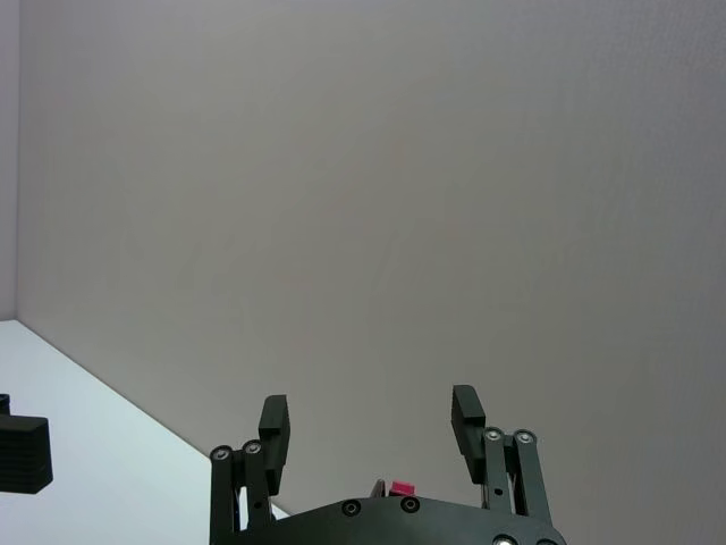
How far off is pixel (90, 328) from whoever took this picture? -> Roughly 0.591 m from the viewpoint.
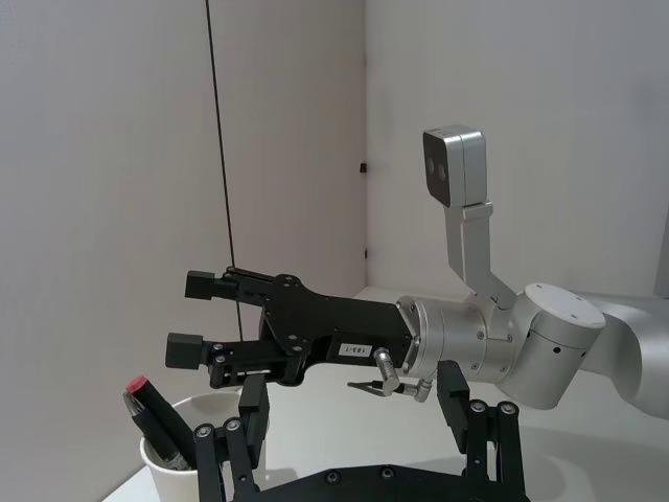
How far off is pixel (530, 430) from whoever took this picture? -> Roughly 0.447 m from the viewpoint.
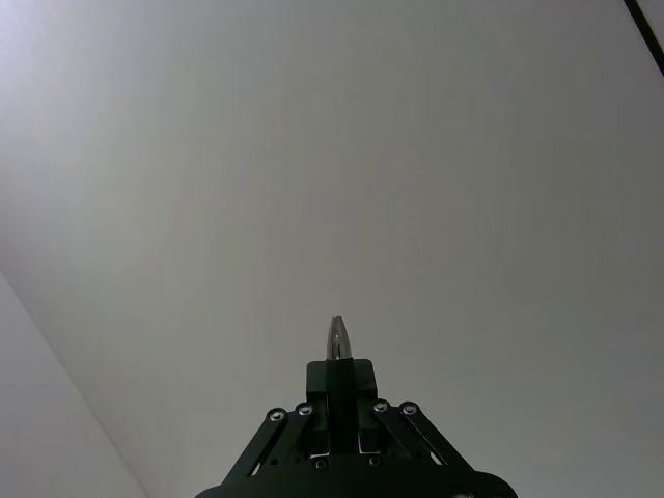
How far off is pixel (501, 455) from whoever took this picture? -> Roughly 0.359 m from the viewpoint.
